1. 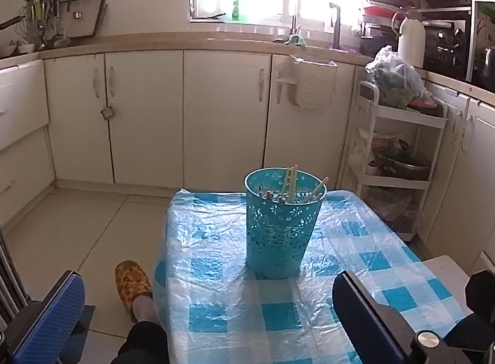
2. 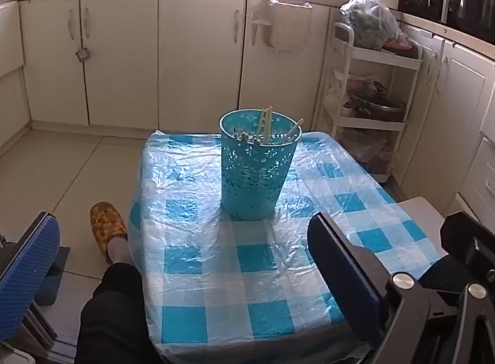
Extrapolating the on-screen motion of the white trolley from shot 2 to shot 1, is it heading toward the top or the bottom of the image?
the bottom
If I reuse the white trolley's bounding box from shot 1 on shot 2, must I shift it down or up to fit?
up
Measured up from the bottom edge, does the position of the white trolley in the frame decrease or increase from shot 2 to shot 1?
decrease
